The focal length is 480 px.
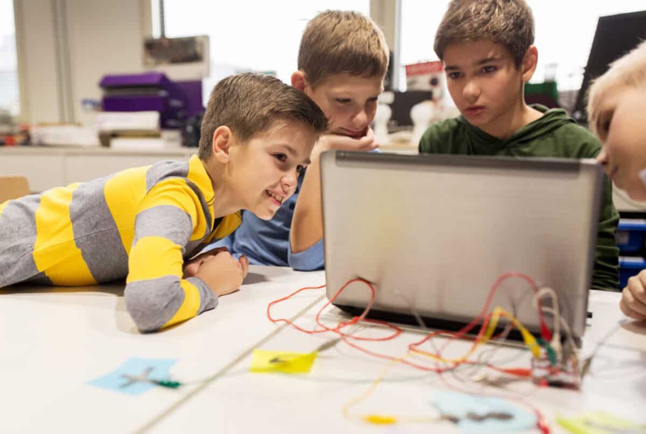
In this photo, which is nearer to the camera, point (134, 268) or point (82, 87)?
point (134, 268)

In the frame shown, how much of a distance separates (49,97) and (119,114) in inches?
37.5

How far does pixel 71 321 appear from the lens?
68cm

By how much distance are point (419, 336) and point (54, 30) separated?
3.16 metres

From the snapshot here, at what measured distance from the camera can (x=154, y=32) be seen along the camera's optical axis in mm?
2855

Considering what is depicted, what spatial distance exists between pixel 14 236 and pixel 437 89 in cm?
176

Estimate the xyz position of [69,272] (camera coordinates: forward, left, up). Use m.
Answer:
(0.87, 0.46, -0.10)

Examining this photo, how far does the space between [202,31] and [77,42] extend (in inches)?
30.8

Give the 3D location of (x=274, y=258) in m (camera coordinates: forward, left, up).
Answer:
(1.20, 0.12, -0.10)

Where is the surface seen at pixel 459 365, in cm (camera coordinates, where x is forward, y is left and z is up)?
(54, -15, -17)

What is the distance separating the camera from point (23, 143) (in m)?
2.63

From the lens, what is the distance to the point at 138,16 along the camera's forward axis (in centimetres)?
279

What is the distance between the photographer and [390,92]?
2148 millimetres

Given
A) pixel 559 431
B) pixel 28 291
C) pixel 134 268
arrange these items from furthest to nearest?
pixel 28 291
pixel 134 268
pixel 559 431

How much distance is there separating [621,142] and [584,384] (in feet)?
0.90

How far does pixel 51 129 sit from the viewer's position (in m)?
2.54

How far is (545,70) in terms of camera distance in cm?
204

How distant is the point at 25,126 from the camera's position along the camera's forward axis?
278cm

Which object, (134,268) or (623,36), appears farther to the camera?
(623,36)

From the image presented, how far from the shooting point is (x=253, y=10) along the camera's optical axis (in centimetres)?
274

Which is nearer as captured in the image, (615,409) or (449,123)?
(615,409)

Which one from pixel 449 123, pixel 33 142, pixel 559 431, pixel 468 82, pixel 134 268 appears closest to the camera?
pixel 559 431

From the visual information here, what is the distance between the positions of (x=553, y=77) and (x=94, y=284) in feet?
6.38
